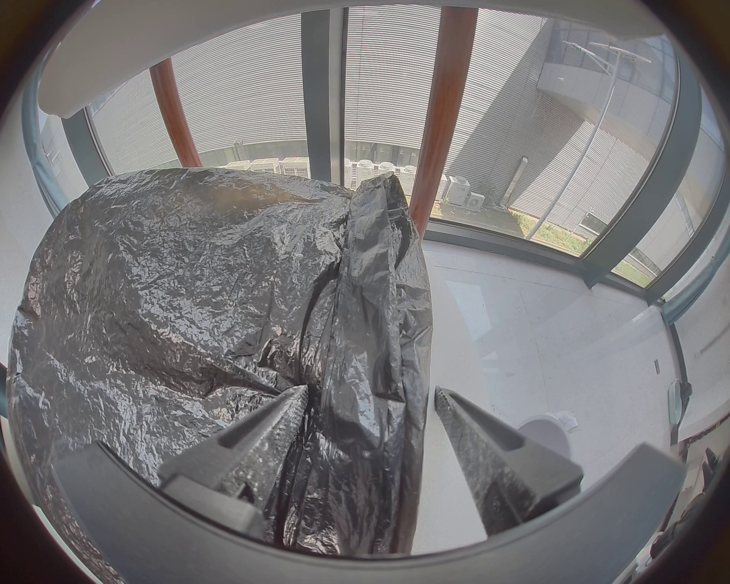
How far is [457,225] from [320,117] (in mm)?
673

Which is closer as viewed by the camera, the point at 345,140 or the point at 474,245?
the point at 345,140

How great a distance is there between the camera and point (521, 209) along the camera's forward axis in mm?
679

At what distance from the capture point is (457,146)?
21.28 inches

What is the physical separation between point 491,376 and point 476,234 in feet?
1.94

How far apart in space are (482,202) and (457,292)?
0.39 m

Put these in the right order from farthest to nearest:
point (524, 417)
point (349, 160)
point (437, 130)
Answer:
point (349, 160) > point (524, 417) > point (437, 130)

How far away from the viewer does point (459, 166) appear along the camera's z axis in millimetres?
598

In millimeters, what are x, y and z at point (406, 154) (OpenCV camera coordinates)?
(146, -475, 593)

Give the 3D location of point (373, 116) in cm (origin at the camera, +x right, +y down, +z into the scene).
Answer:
(2.9, -55.6, 49.7)

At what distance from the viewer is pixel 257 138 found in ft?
1.74

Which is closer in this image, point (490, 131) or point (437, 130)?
point (437, 130)

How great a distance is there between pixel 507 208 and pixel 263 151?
0.99 metres

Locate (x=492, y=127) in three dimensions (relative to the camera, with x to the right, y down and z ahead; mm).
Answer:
(426, -546, 462)

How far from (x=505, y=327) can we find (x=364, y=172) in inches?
30.31

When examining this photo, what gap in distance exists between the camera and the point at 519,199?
0.65 metres

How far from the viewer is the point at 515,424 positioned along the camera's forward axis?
43.5 centimetres

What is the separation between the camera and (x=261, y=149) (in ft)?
1.85

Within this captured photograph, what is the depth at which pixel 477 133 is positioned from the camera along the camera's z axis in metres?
0.49

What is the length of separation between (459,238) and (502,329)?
1.364 ft

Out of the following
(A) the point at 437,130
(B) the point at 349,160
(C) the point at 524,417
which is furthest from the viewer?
(B) the point at 349,160

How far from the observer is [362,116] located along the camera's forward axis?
49.9 centimetres
